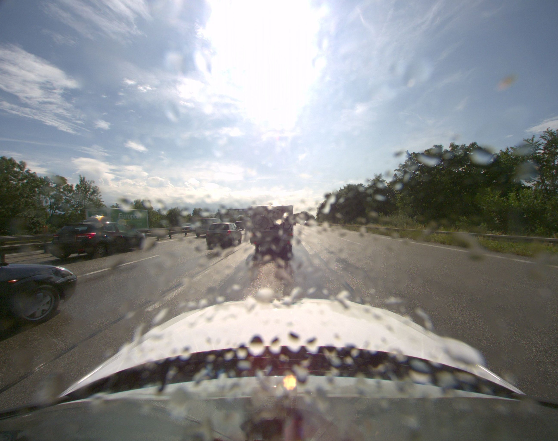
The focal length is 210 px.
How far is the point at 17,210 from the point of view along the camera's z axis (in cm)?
2626

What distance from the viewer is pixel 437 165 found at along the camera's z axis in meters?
21.9

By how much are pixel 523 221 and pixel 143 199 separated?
73.8m

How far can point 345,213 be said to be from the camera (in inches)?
1957

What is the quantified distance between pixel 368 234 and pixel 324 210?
4702cm

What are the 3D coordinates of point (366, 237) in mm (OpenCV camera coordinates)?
(7421, 1605, 18540)

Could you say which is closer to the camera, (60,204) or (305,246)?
(305,246)

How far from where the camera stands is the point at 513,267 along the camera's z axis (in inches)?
257

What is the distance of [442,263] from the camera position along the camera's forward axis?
7.17 meters

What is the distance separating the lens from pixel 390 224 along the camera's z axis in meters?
25.5

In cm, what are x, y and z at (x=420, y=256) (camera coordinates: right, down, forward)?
(566, 151, 861)

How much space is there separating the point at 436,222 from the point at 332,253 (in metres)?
14.5

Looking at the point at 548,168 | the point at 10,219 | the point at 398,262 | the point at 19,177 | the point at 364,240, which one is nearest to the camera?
the point at 398,262

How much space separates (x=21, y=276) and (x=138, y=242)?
9.74m

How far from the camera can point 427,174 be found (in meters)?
19.9

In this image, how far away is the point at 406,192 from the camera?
21331 mm

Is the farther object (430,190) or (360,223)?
(360,223)

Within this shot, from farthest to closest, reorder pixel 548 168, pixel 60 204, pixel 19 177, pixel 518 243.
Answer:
pixel 60 204
pixel 19 177
pixel 548 168
pixel 518 243

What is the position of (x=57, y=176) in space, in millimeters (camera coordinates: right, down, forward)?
(-38038, -7153, 35286)

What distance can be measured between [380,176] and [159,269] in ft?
130

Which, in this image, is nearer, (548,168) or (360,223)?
(548,168)

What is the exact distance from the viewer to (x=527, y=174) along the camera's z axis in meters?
19.9

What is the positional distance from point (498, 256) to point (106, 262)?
15531mm
